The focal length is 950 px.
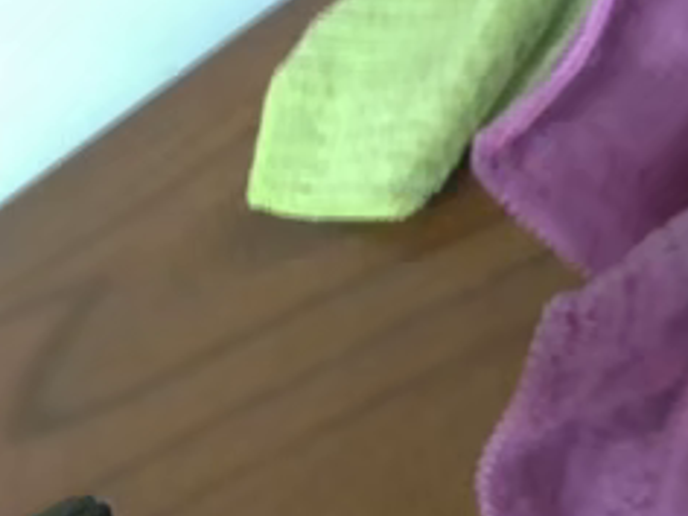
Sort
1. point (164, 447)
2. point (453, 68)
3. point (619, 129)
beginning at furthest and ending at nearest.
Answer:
1. point (164, 447)
2. point (453, 68)
3. point (619, 129)

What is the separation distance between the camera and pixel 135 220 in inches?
12.87

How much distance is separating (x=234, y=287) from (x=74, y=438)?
0.214 feet

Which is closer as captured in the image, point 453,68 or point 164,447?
point 453,68

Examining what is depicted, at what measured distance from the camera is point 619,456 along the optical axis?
0.574ft

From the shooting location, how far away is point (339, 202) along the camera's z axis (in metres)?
0.262

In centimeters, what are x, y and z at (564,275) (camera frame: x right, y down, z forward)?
(5.2, 0.4, 21.9)

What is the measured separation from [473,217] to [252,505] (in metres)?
0.091

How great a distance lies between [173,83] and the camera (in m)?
0.349

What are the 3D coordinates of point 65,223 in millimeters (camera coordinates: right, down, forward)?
(-92, -12, 351)

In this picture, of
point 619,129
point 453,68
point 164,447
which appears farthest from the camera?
point 164,447

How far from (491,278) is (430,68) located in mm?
57

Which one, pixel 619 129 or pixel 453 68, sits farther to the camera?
pixel 453 68

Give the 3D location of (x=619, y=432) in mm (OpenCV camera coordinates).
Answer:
(52, 33, 174)

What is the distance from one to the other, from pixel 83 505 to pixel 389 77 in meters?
0.180

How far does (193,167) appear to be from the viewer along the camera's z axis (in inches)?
12.65

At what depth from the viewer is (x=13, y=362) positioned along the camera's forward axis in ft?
1.095

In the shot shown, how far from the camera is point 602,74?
0.598 feet

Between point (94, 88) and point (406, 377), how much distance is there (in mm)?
183

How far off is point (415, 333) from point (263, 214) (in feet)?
0.242

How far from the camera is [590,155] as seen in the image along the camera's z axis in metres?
0.187

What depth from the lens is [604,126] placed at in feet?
0.603
